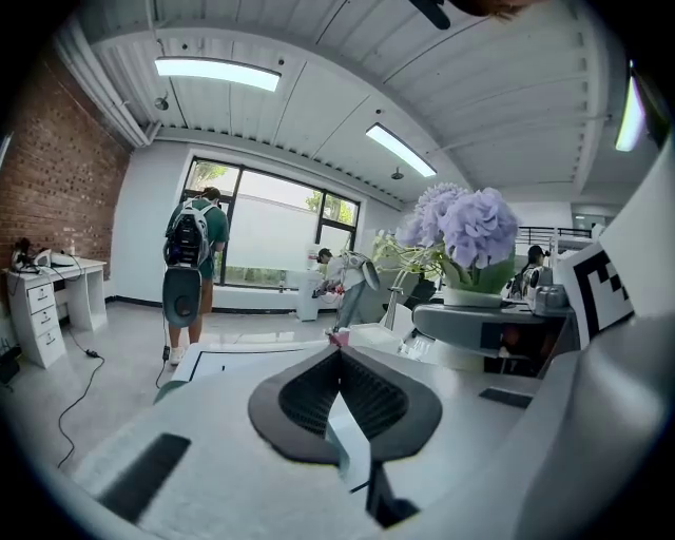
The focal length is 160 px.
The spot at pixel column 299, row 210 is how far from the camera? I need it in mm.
approximately 2970 millimeters
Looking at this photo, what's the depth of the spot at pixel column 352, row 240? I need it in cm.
approximately 366.7 centimeters
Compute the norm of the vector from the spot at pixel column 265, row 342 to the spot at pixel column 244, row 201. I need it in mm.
approximately 2299 millimeters
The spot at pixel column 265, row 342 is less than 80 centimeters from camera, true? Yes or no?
no
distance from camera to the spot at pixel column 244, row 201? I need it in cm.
approximately 244.0 centimeters
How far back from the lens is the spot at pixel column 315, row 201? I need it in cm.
approximately 313.3 centimeters
